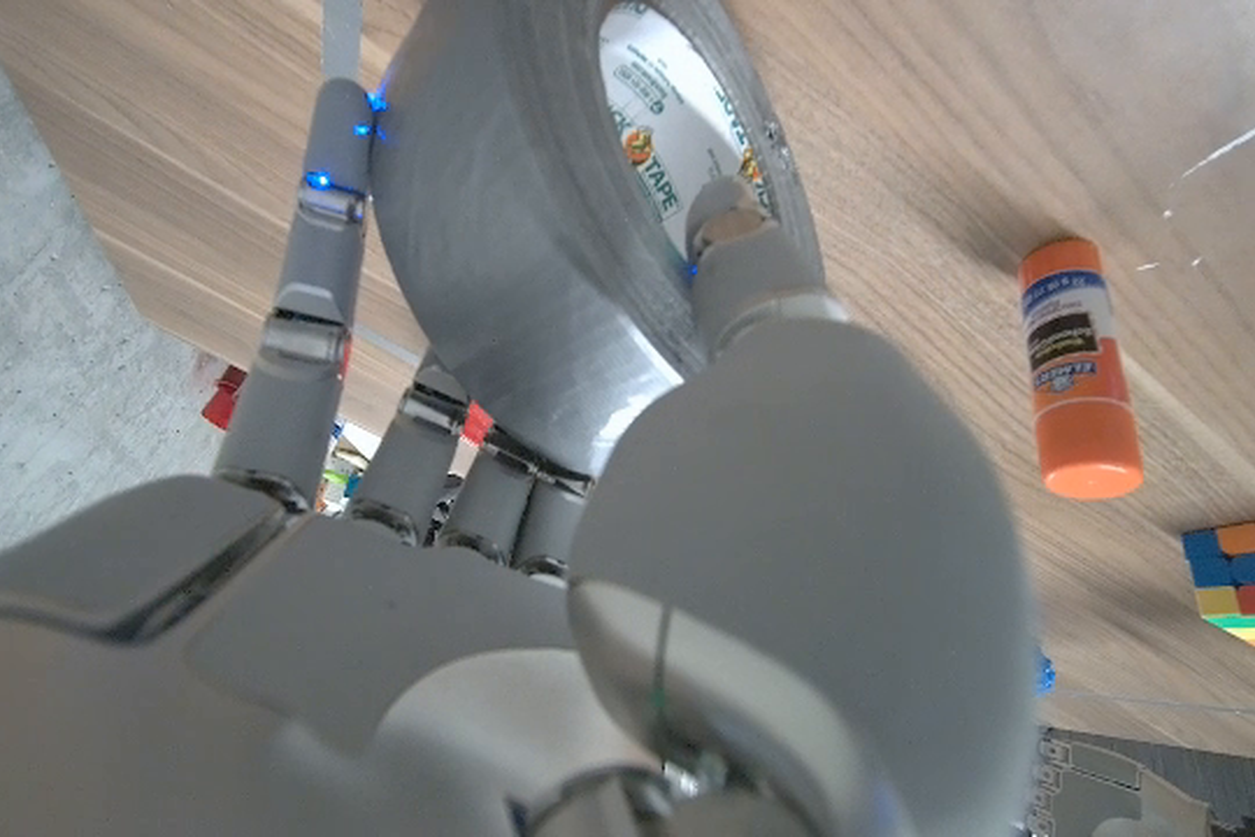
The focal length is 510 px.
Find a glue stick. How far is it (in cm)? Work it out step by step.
Pixel: (1081, 394)
Opposite edges: (1051, 245), (1097, 499)
Span in the image = sqrt((1097 - 1051)^2 + (499 - 245)^2) = 258 px
Actual span ≈ 10.6 cm
Depth = focal length * actual span / span in the image = 510 * 10.6 / 258 = 21.0 cm
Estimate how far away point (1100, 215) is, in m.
0.214
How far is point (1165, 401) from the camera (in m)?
0.279
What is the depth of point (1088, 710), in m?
0.738
